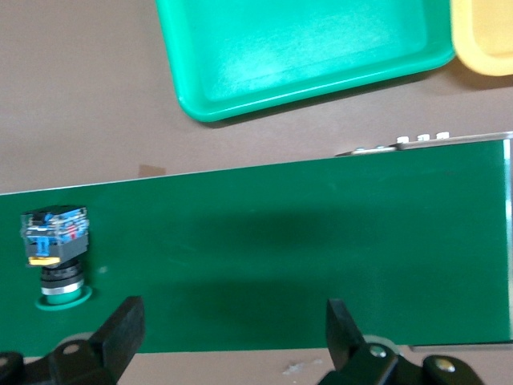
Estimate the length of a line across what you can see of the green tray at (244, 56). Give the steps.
Actual span ≈ 24.3 cm
Edges: (169, 60), (449, 60)
Apparent span = 449 − 169 = 280 px
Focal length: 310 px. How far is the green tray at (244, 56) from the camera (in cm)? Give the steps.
Distance = focal length × actual span / apparent span = 310 × 24.3 / 280 = 26.9 cm
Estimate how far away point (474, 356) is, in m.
0.304
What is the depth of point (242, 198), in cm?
24.2
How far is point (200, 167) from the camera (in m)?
0.316
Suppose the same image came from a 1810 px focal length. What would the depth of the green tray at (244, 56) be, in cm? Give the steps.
Distance = focal length × actual span / apparent span = 1810 × 24.3 / 280 = 157.1 cm
